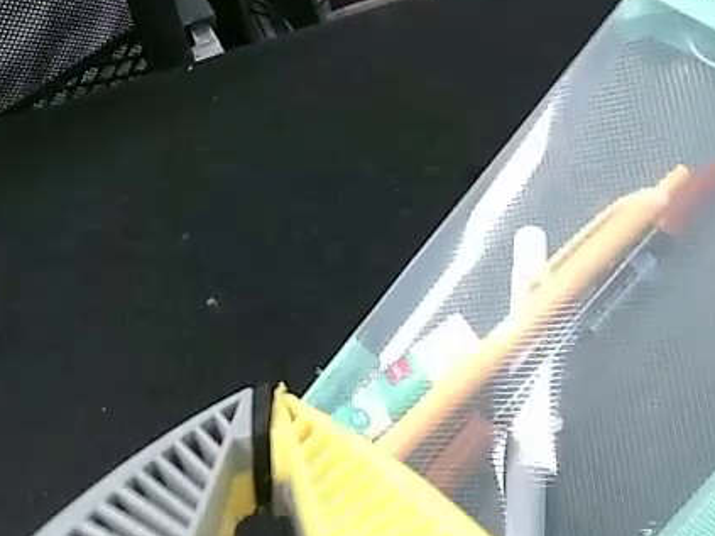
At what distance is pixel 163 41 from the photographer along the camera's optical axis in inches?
23.77

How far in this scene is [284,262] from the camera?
0.411m

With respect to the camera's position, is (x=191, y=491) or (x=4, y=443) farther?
(x=4, y=443)

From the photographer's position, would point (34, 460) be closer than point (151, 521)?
No

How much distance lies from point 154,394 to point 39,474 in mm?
63

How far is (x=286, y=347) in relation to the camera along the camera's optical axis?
14.37 inches

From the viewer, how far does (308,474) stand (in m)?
0.116

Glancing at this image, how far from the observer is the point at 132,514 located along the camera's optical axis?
10.3 centimetres

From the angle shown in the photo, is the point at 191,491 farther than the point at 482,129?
No

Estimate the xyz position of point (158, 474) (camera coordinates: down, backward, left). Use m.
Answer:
(0.031, -0.114, 0.030)

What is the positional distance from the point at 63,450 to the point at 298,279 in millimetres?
143

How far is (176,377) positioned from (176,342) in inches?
0.95

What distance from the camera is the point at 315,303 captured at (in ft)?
1.254

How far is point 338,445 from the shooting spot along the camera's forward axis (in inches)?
4.85

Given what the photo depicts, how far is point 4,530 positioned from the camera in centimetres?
32.8

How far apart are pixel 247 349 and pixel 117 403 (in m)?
0.069

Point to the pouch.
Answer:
[622,283]

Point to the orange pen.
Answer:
(555,289)

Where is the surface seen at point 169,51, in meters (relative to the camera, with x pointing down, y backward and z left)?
(-0.172, -0.610, 0.150)
